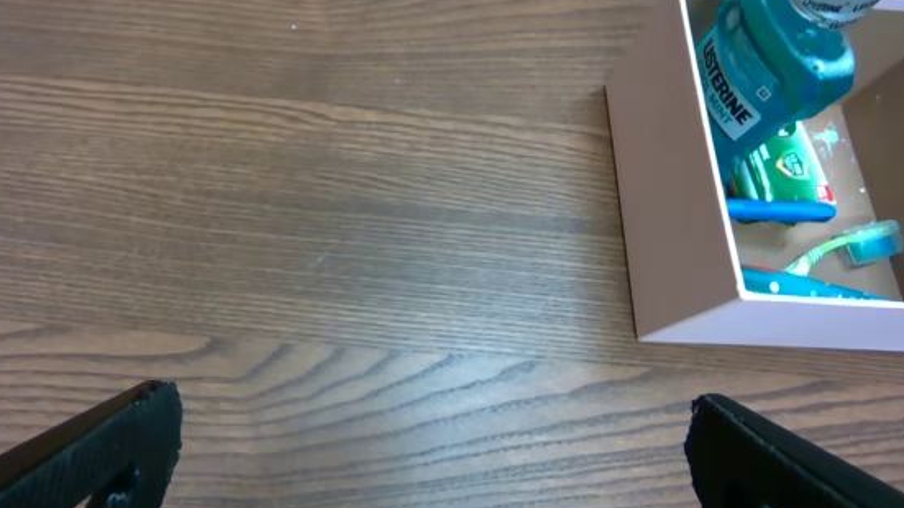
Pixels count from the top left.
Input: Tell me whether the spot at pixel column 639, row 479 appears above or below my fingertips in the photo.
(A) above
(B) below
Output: (B) below
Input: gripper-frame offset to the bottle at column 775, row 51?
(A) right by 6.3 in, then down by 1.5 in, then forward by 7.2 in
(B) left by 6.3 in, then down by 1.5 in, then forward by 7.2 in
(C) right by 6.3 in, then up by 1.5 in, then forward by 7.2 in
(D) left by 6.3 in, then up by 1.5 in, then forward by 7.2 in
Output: (C) right by 6.3 in, then up by 1.5 in, then forward by 7.2 in
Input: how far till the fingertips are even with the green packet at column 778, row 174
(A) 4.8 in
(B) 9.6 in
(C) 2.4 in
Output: (B) 9.6 in
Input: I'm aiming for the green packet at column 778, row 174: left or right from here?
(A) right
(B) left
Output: (A) right
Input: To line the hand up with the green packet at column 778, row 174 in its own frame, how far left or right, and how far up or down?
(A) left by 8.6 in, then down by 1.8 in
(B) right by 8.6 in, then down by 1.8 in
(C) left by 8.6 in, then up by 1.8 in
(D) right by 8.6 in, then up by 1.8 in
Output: (B) right by 8.6 in, then down by 1.8 in
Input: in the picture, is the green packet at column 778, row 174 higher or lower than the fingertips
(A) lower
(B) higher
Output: (B) higher
